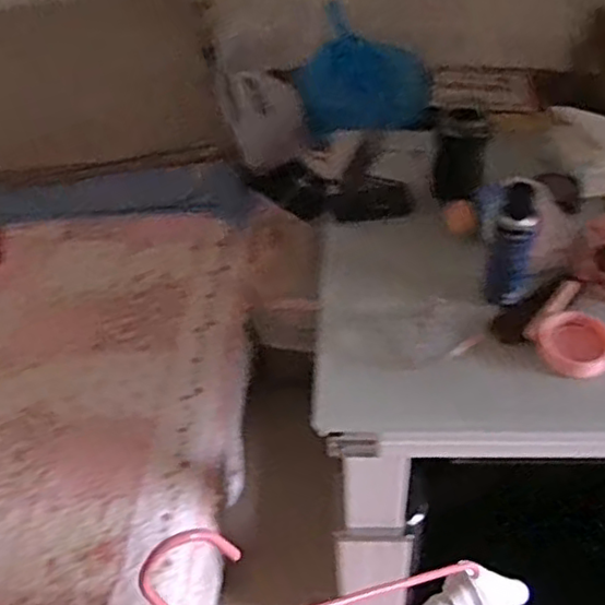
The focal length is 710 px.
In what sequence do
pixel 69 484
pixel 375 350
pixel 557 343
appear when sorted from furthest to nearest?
1. pixel 69 484
2. pixel 375 350
3. pixel 557 343

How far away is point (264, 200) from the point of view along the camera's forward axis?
1.559 m

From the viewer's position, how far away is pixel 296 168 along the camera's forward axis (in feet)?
5.059

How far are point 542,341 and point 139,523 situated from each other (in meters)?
0.627

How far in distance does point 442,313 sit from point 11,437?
2.393 feet

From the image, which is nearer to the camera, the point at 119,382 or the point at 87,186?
the point at 119,382

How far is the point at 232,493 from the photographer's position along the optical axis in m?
1.338

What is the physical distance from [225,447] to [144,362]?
0.197 m

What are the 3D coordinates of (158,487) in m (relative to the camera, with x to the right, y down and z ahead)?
(-0.214, 0.284, 1.072)

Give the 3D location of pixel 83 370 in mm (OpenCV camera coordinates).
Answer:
(-363, 121, 1227)

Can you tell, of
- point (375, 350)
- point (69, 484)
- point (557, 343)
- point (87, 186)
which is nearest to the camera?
point (557, 343)

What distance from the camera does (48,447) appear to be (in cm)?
113.2

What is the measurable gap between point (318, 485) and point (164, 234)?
0.615 meters

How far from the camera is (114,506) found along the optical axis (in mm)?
1047

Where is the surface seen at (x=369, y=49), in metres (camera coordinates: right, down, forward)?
(0.142, -0.504, 1.502)

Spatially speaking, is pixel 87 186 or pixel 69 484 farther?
pixel 87 186

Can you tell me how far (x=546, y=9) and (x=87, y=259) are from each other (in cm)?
112.9

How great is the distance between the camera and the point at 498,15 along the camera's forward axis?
1.674 m

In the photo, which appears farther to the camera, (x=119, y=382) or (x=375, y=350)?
(x=119, y=382)

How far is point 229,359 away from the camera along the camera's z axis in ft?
4.391

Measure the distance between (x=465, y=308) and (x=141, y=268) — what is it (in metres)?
0.779

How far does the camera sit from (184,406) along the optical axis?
1177 mm

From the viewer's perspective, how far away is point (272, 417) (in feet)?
4.938
